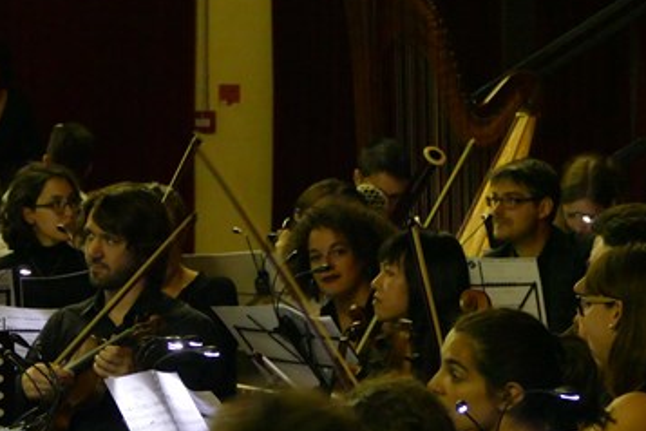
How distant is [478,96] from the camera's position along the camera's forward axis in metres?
15.8

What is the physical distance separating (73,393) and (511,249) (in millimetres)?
2765

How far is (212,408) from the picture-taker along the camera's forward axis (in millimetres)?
7401

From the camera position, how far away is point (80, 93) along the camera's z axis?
1831 centimetres

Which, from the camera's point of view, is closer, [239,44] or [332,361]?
[332,361]

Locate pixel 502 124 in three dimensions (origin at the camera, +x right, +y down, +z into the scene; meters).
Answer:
(0.74, -0.38, 13.19)

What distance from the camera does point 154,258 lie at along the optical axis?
8712mm

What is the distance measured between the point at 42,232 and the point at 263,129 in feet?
23.4

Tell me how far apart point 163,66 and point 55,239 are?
7.08 meters

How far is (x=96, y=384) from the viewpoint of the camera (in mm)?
8477

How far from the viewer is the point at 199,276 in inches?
402

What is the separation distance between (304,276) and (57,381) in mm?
1851

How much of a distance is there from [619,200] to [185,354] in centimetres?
394

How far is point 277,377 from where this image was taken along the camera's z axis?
7758mm

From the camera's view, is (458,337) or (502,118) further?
(502,118)

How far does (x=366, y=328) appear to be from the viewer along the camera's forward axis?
28.9 feet

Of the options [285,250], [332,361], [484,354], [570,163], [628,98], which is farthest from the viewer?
[628,98]

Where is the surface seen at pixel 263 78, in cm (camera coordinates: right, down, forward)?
(-34, -78, 1823)

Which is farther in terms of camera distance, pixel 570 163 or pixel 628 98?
pixel 628 98

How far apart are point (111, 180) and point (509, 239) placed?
25.5 ft

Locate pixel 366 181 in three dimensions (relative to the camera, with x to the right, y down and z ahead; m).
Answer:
(0.17, -0.13, 12.75)

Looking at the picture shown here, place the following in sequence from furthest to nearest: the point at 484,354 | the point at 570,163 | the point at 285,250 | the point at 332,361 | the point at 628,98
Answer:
the point at 628,98, the point at 570,163, the point at 285,250, the point at 332,361, the point at 484,354

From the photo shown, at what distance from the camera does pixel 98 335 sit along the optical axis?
8.73 metres
